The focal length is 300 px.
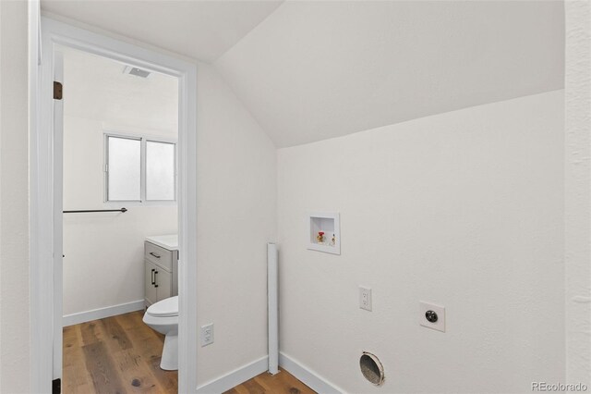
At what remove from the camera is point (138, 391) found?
1.93m

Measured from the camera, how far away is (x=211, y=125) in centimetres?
192

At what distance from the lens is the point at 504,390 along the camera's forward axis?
1.16m

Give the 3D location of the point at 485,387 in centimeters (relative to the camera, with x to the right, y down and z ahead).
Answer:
(77, 77, 121)

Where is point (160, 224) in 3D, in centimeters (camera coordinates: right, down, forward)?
(-160, 32, 354)

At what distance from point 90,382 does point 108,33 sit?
7.22ft

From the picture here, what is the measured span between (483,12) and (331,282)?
1.48 m

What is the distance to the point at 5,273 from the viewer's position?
40 centimetres

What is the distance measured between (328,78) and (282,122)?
20.8 inches

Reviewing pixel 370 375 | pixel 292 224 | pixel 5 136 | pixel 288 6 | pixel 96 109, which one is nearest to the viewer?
pixel 5 136

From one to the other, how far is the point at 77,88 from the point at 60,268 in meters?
1.57

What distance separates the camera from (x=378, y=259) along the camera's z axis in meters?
1.59

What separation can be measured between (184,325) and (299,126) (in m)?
1.40

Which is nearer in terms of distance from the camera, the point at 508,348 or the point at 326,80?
the point at 508,348

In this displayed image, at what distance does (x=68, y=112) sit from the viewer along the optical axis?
2883 mm

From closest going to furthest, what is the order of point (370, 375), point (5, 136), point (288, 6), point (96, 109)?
point (5, 136), point (288, 6), point (370, 375), point (96, 109)

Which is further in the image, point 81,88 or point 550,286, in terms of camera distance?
point 81,88

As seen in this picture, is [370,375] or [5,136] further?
[370,375]

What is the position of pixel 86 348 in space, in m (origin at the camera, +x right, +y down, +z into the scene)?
(-1.75, 1.26, 2.51)

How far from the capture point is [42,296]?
4.36 feet

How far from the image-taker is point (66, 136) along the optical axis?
294 centimetres

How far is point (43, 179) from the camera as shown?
1.35m

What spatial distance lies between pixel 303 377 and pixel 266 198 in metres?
1.24
